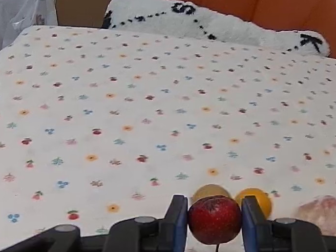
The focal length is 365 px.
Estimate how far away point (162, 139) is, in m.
0.284
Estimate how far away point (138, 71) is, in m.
0.368
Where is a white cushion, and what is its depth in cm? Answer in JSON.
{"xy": [216, 23], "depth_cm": 72.6}
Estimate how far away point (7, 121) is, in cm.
25.4
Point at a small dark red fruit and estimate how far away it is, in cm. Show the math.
Pixel: (213, 220)
Edges: (214, 195), (214, 245)
Size in pixels = 245 − 195 = 50 px
Real size ≈ 2.1 cm
Depth = focal length × real size ÷ size in pixels = 365 × 2.1 ÷ 50 = 15.3 cm
